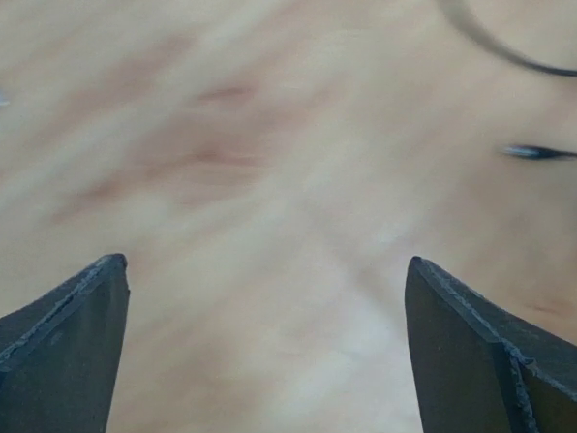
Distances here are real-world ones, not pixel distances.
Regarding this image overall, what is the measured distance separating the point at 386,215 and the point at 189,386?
142 millimetres

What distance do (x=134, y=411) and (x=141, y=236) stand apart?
8.7 cm

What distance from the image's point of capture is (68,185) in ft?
1.049

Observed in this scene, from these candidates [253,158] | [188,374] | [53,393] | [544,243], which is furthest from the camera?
[544,243]

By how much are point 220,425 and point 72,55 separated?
0.208m

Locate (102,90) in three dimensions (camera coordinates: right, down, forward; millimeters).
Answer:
(-100, -67, 330)

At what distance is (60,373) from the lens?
10.0cm

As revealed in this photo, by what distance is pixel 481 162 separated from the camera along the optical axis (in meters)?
0.375

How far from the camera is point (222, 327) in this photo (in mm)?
329

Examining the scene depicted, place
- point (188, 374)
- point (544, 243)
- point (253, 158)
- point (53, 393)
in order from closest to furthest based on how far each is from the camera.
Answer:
point (53, 393) → point (188, 374) → point (253, 158) → point (544, 243)

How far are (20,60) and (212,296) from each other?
0.523 feet

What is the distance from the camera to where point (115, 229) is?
0.323m

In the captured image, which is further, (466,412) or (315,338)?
(315,338)

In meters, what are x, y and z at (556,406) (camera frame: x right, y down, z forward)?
(0.031, 0.022, 0.074)

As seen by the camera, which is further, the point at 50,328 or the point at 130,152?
the point at 130,152

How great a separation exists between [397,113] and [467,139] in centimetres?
4.6

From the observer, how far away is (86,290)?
0.385 ft

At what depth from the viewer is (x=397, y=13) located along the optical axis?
1.231 feet

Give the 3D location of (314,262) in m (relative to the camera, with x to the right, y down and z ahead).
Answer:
(0.013, 0.025, 0.344)

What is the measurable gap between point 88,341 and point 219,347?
21.6 cm

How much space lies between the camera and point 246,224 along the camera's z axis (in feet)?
1.111

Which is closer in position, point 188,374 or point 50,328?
point 50,328

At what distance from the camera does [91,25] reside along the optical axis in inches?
13.09
